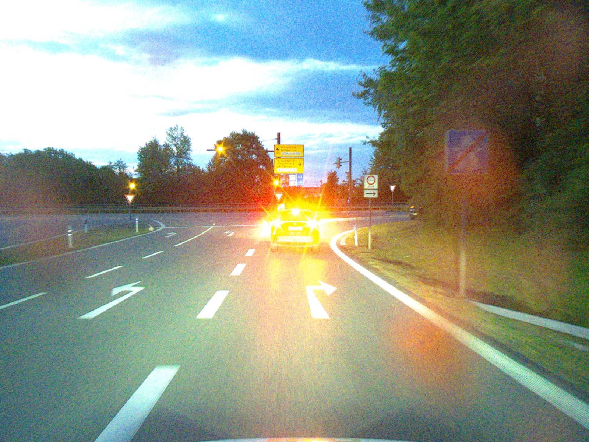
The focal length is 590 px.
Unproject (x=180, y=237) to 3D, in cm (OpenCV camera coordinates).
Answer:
(-658, 89, 3406)

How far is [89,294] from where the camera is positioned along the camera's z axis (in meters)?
12.1

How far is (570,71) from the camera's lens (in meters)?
17.9

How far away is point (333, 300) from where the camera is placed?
1088cm

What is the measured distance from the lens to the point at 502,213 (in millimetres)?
18965

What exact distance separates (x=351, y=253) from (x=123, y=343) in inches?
633

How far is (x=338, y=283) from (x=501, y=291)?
12.4 ft

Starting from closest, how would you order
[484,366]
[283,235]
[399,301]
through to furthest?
1. [484,366]
2. [399,301]
3. [283,235]

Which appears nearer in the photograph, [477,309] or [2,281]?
[477,309]

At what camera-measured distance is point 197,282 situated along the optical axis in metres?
13.7

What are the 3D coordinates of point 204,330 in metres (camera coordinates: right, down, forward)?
(-1.23, 1.42, 8.08)

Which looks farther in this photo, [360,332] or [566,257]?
[566,257]

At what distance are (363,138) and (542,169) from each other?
1129 centimetres

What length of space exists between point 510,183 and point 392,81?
4926 mm

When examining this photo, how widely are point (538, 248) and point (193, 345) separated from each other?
34.8ft

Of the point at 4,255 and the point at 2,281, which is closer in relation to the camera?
the point at 2,281

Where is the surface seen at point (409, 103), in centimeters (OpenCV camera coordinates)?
(378, -368, 1959)

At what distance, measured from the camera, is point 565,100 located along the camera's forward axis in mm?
13775

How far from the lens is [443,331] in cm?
816

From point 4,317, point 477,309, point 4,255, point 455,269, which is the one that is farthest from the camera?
point 4,255

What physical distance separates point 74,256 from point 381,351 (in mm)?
18738

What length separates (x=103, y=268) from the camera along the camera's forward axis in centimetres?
1783

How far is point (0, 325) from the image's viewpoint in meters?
8.81
